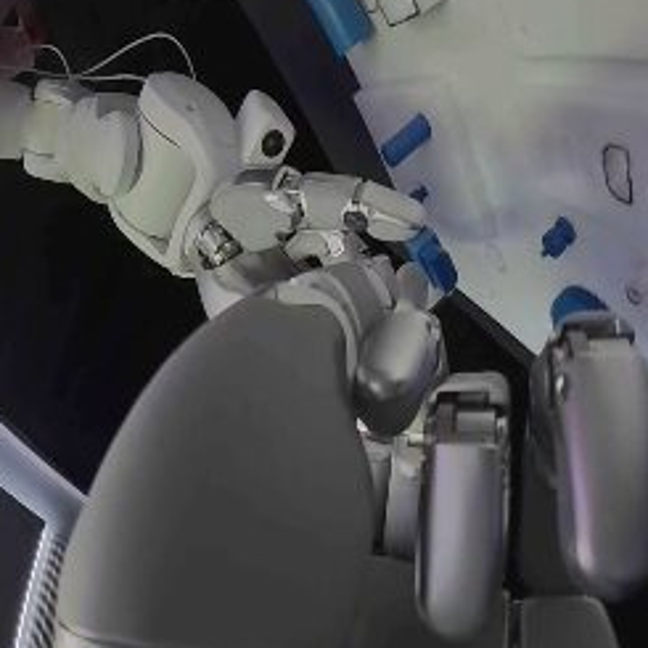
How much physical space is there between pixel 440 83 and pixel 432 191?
0.325 feet

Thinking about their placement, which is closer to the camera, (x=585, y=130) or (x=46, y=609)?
(x=585, y=130)

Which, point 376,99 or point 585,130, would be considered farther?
point 376,99

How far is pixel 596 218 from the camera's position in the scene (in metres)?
0.15

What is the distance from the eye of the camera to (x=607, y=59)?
95mm

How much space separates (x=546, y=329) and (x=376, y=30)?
23.2cm

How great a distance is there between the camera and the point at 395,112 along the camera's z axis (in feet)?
0.92

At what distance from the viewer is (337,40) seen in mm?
245

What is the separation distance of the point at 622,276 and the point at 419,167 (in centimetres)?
18.6

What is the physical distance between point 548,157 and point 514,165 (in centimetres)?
4.0

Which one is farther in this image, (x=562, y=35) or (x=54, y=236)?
(x=54, y=236)

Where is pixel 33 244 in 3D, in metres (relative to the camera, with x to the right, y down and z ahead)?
(-0.748, -0.171, 0.741)

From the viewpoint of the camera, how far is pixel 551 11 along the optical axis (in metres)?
0.10

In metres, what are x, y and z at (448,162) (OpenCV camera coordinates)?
(0.092, -0.097, 0.251)

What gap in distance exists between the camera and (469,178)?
24.1cm

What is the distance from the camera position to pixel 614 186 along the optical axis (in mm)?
123

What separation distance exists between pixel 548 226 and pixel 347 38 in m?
0.18

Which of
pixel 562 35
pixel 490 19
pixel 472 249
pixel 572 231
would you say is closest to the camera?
pixel 562 35

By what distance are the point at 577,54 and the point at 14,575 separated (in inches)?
71.32

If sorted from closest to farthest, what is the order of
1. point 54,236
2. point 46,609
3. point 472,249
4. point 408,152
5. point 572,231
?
point 572,231, point 408,152, point 472,249, point 54,236, point 46,609

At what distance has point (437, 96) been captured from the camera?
215 millimetres

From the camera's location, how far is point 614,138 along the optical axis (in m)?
0.11

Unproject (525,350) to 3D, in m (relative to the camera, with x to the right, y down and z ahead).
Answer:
(0.200, 0.020, 0.326)
